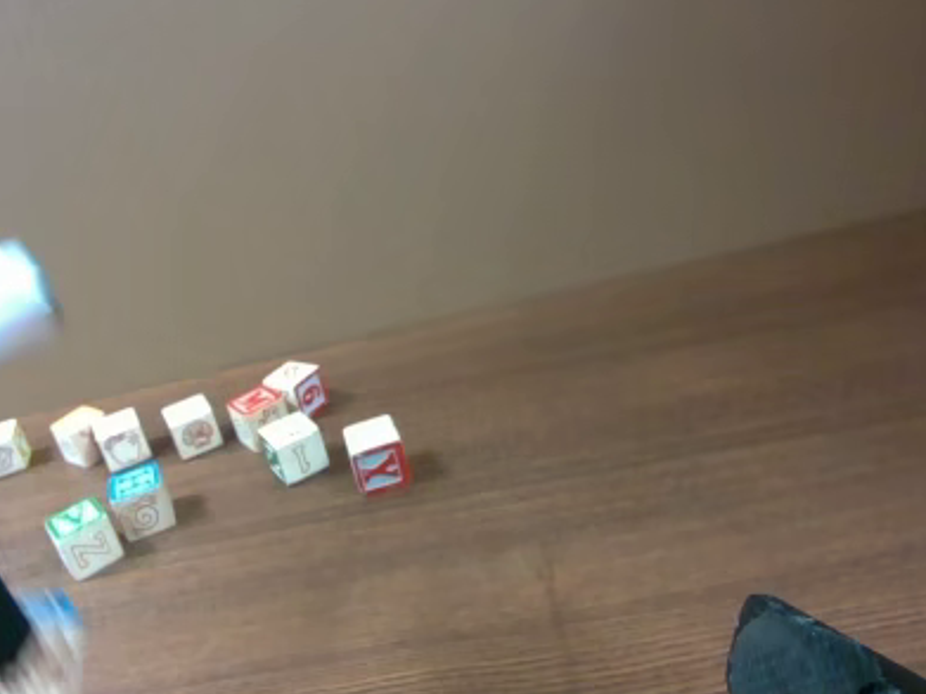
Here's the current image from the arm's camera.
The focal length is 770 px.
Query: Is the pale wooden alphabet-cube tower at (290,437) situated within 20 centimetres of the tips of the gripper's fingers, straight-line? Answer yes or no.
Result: No.
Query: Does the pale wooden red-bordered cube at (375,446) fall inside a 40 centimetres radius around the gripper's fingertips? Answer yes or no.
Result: Yes.
